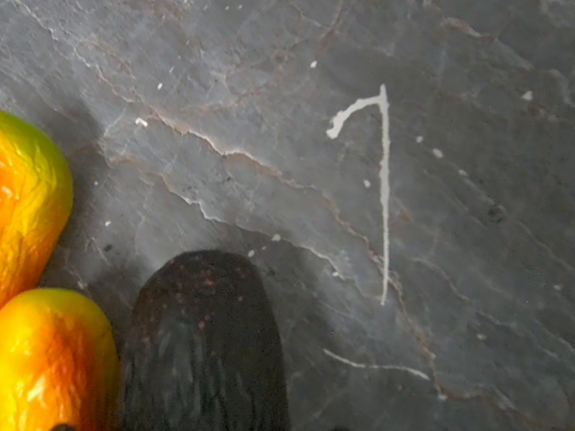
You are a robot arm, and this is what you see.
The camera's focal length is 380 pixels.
[request] Distance of the spot at pixel (328, 22) from the lens?
a: 14.3 centimeters b: 6.8 centimeters
[reply] a
[request] For the spot at pixel (275, 9) and the spot at pixel (6, 152), how much farther from the camera is the first?
a: 4.7 centimeters b: 1.5 centimeters c: 2.6 centimeters d: 8.2 centimeters
[reply] a
[request] Distance of the spot at pixel (549, 297) from the lens?
a: 13.6 centimeters b: 6.9 centimeters
[reply] a
[request] Camera distance of the spot at pixel (92, 366)?
a: 78.4 centimeters b: 9.7 centimeters c: 39.1 centimeters d: 19.4 centimeters
[reply] b
